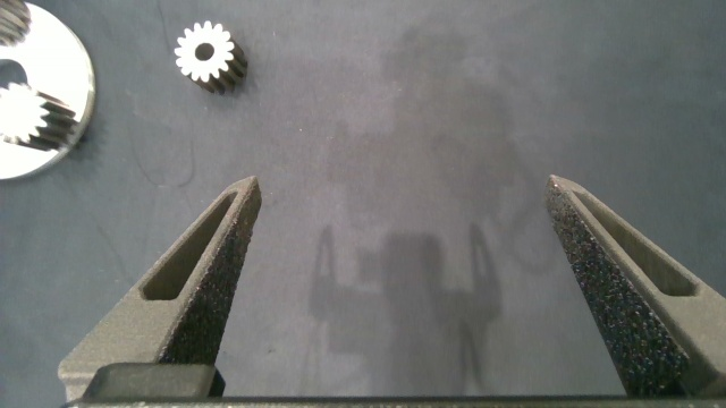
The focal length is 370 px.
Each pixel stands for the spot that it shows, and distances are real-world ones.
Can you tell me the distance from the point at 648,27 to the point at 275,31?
274 mm

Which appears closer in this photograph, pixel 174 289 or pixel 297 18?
pixel 174 289

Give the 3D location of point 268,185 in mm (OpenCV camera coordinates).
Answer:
(-73, -14, 271)

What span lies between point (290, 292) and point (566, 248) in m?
0.20

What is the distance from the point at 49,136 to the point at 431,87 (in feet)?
0.91

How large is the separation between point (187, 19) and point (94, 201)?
0.516 ft

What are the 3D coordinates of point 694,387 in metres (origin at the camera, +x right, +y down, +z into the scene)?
(0.059, 0.033, 0.066)

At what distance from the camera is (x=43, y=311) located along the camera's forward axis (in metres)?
0.27

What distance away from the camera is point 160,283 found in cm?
8.3

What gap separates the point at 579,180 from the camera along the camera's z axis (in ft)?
0.85

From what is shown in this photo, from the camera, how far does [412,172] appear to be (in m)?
0.27

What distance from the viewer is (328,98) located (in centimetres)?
27.4

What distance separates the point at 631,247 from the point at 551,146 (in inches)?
7.34

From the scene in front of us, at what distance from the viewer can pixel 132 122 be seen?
0.28 meters

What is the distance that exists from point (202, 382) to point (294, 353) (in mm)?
214

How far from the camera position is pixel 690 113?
0.844ft

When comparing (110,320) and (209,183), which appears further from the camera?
(209,183)

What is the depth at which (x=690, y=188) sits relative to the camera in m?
0.25

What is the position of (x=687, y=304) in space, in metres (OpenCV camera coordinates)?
(0.064, 0.020, 0.074)

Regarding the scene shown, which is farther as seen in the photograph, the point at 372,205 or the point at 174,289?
the point at 372,205

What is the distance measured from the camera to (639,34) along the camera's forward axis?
264 millimetres
